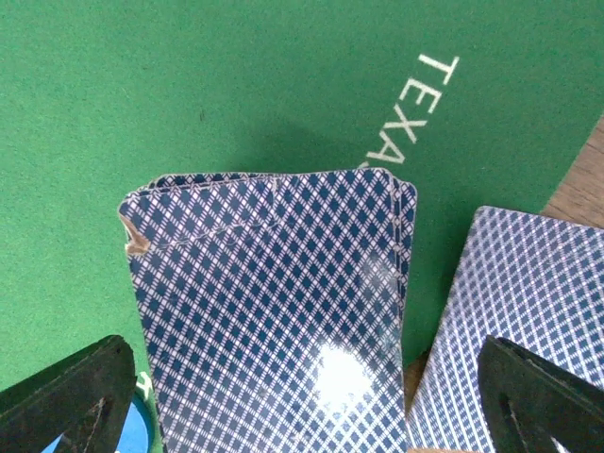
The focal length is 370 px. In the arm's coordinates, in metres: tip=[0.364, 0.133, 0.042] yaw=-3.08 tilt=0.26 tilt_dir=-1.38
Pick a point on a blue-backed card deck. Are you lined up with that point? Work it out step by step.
Blue-backed card deck: at (269, 277)
Where the gripper would land: (306, 359)
Gap right in the picture ≈ -0.008 m
Gap up in the picture ≈ 0.025 m
Picture right, in the arm's axes = (cos(yaw), sin(yaw)) = (cos(-3.08), sin(-3.08)) = (-0.998, -0.062)
Picture up, in the arm's axes = (-sin(yaw), cos(yaw)) = (0.062, -0.998)
Move = gap right · picture right + gap up · picture up = -0.008 · (-0.998, -0.062) + 0.025 · (0.062, -0.998) = (0.010, -0.024) m
Goal = tip + move = (0.364, 0.133) + (0.010, -0.024) = (0.374, 0.109) m
Distance to move = √(0.010² + (-0.024)²) = 0.026 m
Lined up (within 0.02 m)? 0.026 ≥ 0.02, so no
